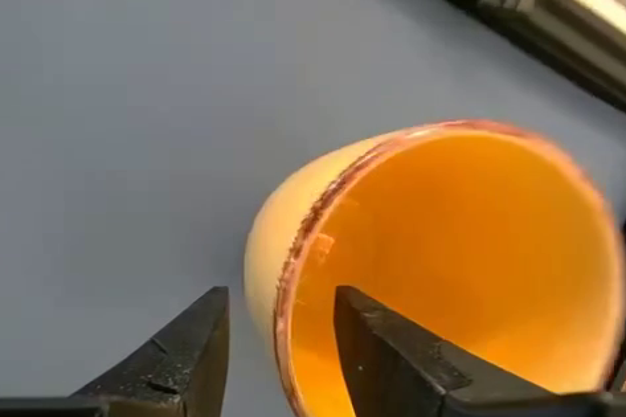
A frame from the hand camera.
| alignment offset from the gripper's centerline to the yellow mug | 62 millimetres right and 7 millimetres up |
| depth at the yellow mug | 127 millimetres |
